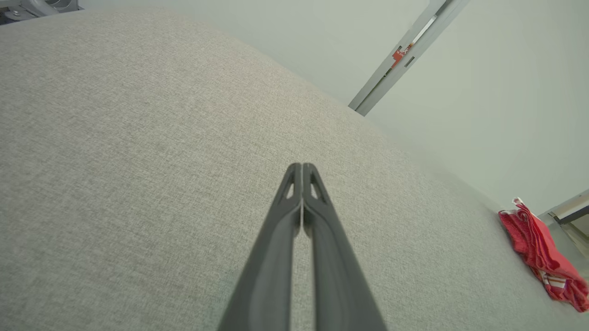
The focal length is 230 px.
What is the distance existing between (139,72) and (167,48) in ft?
0.238

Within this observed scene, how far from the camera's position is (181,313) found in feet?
0.430

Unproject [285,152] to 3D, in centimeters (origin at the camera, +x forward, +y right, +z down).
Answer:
(25.1, -1.0, -0.5)

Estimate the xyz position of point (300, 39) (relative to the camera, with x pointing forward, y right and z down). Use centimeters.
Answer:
(68.2, 1.7, -36.1)

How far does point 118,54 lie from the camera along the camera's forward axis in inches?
9.11

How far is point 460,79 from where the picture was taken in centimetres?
68.2

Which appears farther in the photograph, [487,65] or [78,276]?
[487,65]

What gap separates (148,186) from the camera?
16.1 centimetres

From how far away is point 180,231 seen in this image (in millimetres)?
154

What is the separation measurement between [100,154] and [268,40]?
2.158 feet

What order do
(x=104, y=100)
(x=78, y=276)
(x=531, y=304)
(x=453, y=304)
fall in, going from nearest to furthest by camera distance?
(x=78, y=276) < (x=104, y=100) < (x=453, y=304) < (x=531, y=304)

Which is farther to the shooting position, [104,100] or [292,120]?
[292,120]

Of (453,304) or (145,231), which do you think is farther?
(453,304)

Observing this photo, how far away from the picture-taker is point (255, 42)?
70.8 cm

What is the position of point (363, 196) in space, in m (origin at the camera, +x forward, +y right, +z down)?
(0.269, 0.083, 0.048)

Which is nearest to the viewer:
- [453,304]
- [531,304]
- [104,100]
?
[104,100]

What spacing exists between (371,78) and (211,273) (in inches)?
28.84

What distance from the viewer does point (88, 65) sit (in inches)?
7.98

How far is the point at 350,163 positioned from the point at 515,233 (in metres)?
0.416

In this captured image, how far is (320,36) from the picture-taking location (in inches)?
26.31

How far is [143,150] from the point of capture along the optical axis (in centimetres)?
17.5

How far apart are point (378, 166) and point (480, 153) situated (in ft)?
2.475

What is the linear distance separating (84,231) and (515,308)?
0.490 m
